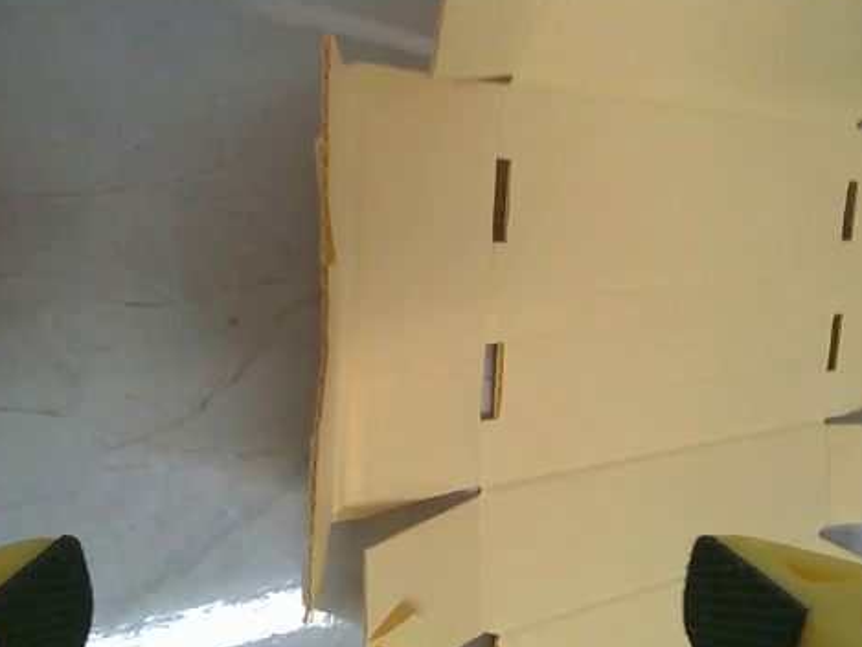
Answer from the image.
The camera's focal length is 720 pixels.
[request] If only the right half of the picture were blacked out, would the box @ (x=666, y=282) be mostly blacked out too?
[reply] yes
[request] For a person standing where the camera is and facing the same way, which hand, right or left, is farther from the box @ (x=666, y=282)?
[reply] left
